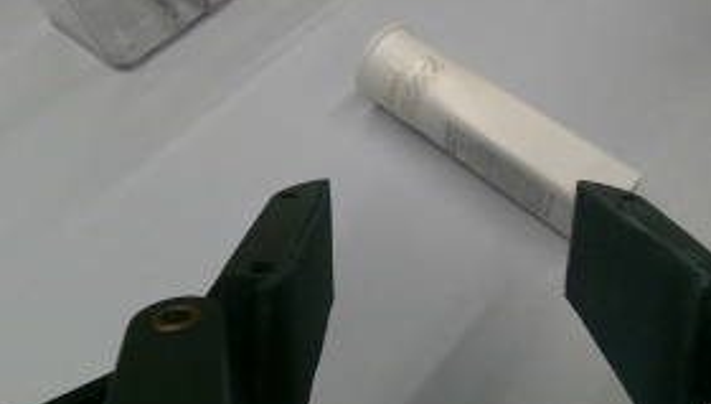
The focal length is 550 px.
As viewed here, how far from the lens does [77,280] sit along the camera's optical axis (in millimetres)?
175

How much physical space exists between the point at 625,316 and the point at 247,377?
6.0 cm

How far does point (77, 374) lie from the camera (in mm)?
157

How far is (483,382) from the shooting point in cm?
13.7

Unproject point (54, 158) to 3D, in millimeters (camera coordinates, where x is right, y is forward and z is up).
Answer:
(-104, 205, 15)

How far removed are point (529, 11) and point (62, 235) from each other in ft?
0.601

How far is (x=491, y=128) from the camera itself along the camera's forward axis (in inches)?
6.10

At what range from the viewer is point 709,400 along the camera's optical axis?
0.071 meters

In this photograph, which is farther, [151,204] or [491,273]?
[151,204]

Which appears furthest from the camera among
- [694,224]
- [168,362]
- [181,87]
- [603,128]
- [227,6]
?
[227,6]

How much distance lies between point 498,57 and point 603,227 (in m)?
0.122

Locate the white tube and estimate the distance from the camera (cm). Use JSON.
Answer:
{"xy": [498, 143], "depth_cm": 15.3}

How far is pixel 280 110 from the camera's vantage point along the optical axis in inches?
7.92

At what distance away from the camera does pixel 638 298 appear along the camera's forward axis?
8.2 cm

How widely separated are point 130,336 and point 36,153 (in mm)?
165

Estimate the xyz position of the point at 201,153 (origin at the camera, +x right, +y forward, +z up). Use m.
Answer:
(-0.052, 0.195, 0.016)

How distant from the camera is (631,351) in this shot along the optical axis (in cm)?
8.4
